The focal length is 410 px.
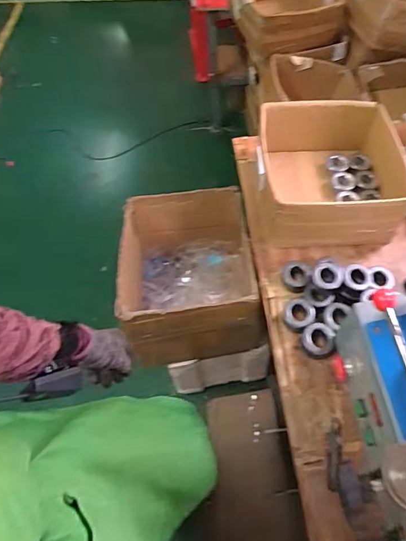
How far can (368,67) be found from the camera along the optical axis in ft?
4.04

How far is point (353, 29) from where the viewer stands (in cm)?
117.3

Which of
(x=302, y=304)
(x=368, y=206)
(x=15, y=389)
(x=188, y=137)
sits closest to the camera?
(x=15, y=389)

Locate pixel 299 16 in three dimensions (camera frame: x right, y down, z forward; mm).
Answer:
(309, -822, 1122)

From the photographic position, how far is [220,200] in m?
1.07

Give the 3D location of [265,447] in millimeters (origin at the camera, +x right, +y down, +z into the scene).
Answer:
(207, 484, 1335)

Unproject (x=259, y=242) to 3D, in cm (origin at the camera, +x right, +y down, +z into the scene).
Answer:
(14.4, -8.1, 97.3)

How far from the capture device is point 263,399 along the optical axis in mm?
1388

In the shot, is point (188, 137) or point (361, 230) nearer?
point (361, 230)

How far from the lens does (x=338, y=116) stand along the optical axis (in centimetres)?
95.7

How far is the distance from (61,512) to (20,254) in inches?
63.08

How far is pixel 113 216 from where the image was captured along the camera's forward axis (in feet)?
6.31

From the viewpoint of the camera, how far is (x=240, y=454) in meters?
1.35

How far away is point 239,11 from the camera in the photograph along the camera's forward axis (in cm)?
121.0

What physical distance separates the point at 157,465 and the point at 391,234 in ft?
2.07

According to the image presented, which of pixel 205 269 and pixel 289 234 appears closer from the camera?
pixel 289 234

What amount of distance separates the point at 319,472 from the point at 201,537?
70.8 centimetres

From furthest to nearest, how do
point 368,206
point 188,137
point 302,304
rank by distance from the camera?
point 188,137 → point 302,304 → point 368,206

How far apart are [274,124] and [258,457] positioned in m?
0.96

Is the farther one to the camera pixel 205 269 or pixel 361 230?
pixel 205 269

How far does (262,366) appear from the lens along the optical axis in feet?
4.35

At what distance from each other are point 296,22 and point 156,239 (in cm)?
82.2

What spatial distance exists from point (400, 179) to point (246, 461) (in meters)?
0.92
